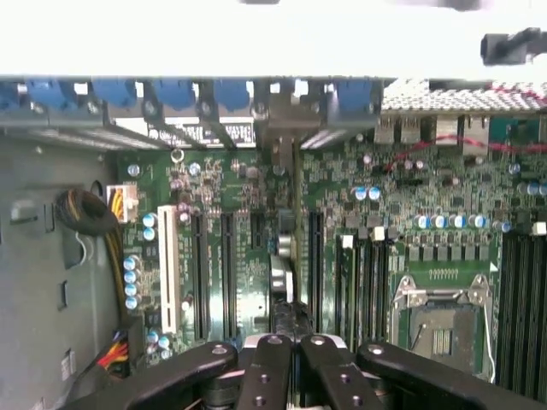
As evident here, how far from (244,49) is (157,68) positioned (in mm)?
22

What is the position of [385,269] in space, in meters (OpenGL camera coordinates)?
(0.080, -0.043, -0.240)

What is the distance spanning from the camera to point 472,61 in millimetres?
86

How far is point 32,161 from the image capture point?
154 mm

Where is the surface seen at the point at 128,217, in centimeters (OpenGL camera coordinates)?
(-9.2, -0.5, -21.4)

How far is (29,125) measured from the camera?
0.410 feet

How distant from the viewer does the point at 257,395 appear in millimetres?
77

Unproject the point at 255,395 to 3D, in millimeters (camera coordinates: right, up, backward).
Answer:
(-4, -43, -77)

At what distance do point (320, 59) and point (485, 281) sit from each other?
23.6 centimetres

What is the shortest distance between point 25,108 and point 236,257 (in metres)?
0.152

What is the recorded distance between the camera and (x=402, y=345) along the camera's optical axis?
0.247 metres

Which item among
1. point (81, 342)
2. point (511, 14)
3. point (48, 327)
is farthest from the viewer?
point (81, 342)

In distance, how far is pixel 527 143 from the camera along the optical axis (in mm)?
238

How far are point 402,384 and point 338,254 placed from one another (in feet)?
0.488

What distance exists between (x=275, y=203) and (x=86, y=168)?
121 mm

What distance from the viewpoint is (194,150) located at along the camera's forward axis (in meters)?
0.232

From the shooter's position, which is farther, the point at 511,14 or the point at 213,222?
the point at 213,222

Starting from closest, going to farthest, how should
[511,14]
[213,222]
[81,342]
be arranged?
[511,14], [81,342], [213,222]

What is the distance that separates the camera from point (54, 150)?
6.72 inches

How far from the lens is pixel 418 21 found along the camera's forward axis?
0.084 meters

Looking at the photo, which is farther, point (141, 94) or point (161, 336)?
point (161, 336)

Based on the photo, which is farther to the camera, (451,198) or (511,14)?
(451,198)

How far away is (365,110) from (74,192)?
15.2cm
